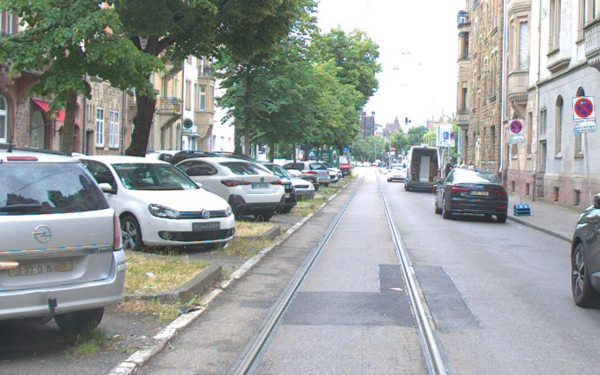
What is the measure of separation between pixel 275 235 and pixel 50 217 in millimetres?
10372

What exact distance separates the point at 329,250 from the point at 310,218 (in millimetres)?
8313

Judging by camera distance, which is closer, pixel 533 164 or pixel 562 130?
pixel 562 130

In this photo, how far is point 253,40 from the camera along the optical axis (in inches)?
840

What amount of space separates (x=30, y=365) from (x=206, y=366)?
121cm

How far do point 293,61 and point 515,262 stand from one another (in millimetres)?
23871

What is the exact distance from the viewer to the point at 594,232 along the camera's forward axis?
9.38 meters

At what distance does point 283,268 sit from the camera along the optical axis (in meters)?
12.6

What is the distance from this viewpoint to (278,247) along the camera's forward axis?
15.6 metres

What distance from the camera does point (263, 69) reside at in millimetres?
35249

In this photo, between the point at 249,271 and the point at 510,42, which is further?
the point at 510,42

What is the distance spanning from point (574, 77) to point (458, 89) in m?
34.8

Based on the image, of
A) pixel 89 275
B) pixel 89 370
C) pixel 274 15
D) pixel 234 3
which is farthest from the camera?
pixel 234 3

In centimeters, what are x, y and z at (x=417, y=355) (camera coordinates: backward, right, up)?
(-706, 93, -127)

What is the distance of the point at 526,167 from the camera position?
1552 inches

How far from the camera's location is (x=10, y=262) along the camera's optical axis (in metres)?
6.59

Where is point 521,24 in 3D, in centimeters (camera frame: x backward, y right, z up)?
(-3965, 1001, 705)

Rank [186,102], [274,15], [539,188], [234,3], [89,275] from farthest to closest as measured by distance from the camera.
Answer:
[186,102], [539,188], [234,3], [274,15], [89,275]

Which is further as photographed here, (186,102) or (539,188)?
(186,102)

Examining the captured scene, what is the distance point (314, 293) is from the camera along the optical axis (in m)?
10.4

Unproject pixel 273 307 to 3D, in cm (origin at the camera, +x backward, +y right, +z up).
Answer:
(-940, -27, -118)

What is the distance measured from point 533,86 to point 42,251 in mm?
33434

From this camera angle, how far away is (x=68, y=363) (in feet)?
21.7
